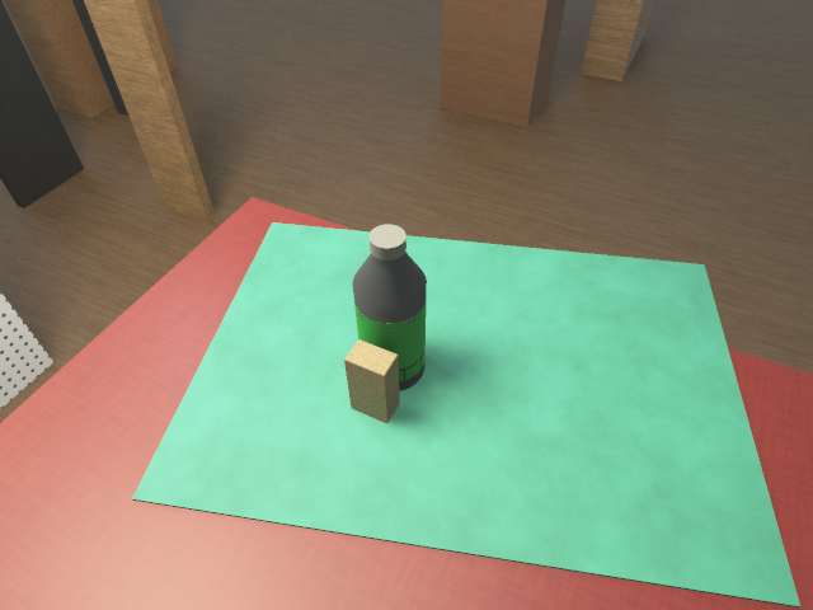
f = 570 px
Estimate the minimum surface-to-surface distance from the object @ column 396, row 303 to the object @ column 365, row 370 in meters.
0.006 m
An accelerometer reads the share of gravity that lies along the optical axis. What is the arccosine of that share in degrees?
43 degrees
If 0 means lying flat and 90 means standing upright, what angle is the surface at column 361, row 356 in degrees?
0 degrees
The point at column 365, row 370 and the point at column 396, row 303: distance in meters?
0.066 m
